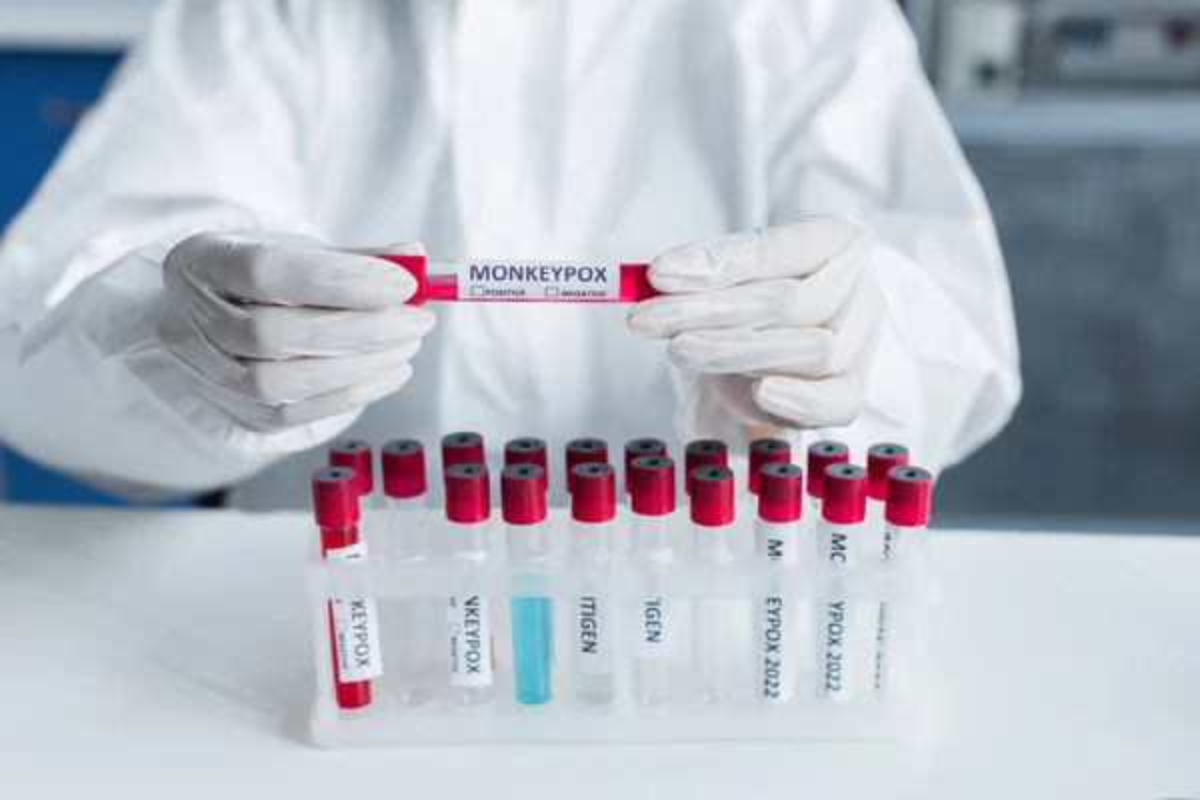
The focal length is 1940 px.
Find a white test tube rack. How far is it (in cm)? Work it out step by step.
Position in the image: (627, 593)
Opposite edges: (315, 641), (927, 641)
Size in the image = 927 - 315 = 612 px
Actual size: about 21.0 cm
Depth = focal length * actual size / size in the image = 1940 * 21.0 / 612 = 66.6 cm
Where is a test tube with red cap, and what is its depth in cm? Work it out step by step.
Position in the image: (523, 281)
Opposite edges: (371, 253), (659, 293)
Size in the image = sqrt((659 - 371)^2 + (293 - 253)^2) = 291 px
Actual size: about 9.9 cm
Depth = focal length * actual size / size in the image = 1940 * 9.9 / 291 = 66.0 cm
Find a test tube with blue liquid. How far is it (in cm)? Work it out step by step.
Position in the image: (529, 559)
Opposite edges: (523, 465), (535, 705)
Size in the image = sqrt((535 - 523)^2 + (705 - 465)^2) = 240 px
Actual size: about 8.2 cm
Depth = focal length * actual size / size in the image = 1940 * 8.2 / 240 = 66.3 cm
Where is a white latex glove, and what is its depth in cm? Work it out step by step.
Position in the image: (289, 327)
Opposite edges: (163, 311), (419, 343)
Size in the image = sqrt((419 - 163)^2 + (343 - 311)^2) = 258 px
Actual size: about 9.4 cm
Depth = focal length * actual size / size in the image = 1940 * 9.4 / 258 = 70.7 cm
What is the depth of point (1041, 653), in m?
0.71
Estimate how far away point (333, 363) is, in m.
0.70
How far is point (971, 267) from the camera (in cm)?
89.7
